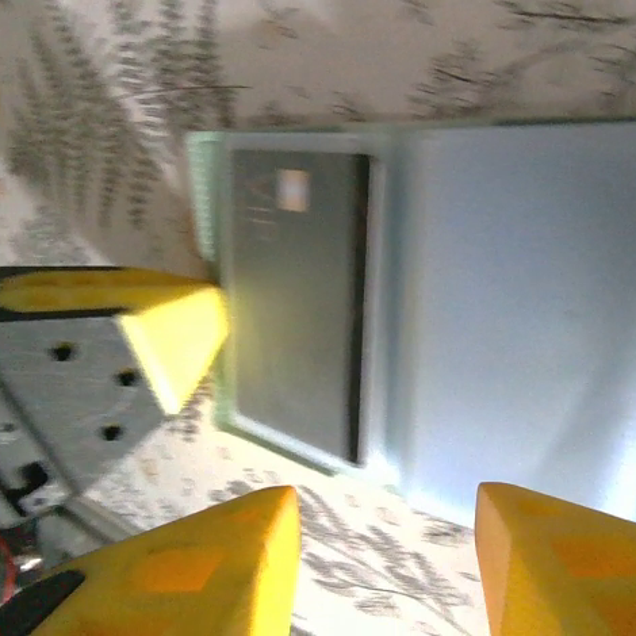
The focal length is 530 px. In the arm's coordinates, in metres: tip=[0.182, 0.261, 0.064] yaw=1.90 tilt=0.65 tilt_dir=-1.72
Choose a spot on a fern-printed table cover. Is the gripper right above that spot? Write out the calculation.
Fern-printed table cover: at (77, 87)
Spot straight below the gripper: (481, 436)
Gap right in the picture ≈ -0.176 m
Gap up in the picture ≈ 0.108 m
Picture right, in the arm's axes = (cos(yaw), sin(yaw)) = (cos(1.90), sin(1.90)) = (-0.323, 0.946)
Picture up, in the arm's axes = (-sin(yaw), cos(yaw)) = (-0.946, -0.323)
Move = gap right · picture right + gap up · picture up = -0.176 · (-0.323, 0.946) + 0.108 · (-0.946, -0.323) = (-0.045, -0.201) m
Goal = tip + move = (0.182, 0.261) + (-0.045, -0.201) = (0.137, 0.060) m
Distance to move = √((-0.045)² + (-0.201)²) = 0.206 m
Lined up (within 0.02 m)? 0.206 ≥ 0.02, so no
